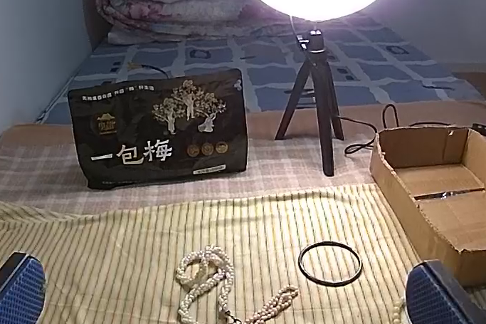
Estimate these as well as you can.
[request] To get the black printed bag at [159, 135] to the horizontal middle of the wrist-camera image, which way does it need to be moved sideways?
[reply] right
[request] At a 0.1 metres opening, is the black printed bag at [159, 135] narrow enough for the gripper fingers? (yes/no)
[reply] no
